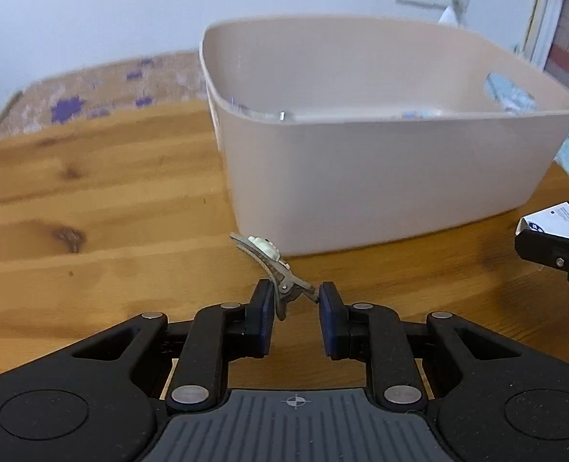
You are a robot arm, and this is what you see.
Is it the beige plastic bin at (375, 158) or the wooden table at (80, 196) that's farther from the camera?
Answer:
wooden table
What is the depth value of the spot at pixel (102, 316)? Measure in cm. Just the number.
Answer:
21.8
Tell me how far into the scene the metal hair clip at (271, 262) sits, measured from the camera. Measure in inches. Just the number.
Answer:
6.1
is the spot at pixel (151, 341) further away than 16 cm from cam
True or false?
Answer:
false
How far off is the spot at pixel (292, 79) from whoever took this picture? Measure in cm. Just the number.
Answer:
34.1
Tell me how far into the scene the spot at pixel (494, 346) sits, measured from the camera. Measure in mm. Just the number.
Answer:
77
